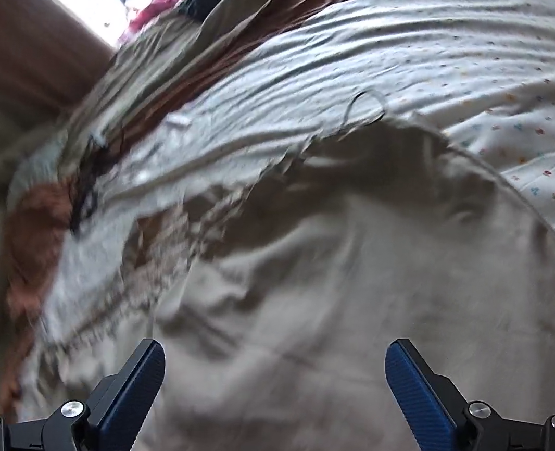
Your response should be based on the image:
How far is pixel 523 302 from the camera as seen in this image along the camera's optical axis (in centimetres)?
14.0

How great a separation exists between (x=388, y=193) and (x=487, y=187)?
3.01 inches

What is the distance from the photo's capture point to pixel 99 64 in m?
1.268

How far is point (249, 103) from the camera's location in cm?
52.9

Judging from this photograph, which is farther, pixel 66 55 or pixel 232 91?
pixel 66 55

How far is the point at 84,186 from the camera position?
2.736 feet

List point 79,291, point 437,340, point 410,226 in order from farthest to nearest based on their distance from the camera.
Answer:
point 79,291, point 410,226, point 437,340

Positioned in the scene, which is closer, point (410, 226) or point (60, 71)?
point (410, 226)

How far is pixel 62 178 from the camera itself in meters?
0.959

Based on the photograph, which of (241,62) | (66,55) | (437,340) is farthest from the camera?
(66,55)

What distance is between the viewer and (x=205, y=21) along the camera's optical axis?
819 millimetres

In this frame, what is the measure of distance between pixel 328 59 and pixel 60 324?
0.685 metres

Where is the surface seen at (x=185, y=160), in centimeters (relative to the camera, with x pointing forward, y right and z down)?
(52.8, -15.6, -11.4)

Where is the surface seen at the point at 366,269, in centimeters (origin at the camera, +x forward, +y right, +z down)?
(22.1, 6.3, 3.0)

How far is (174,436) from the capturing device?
208mm

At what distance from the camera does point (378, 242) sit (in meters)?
0.224

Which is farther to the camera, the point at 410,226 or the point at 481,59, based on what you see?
the point at 481,59

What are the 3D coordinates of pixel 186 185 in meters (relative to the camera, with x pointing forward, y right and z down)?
(0.477, -0.138, -0.063)

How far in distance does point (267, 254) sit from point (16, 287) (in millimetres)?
962

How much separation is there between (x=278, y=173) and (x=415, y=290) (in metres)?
0.167

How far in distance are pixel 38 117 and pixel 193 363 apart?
6.014ft

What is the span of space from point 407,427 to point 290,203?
0.209 meters

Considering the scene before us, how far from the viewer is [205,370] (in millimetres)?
232
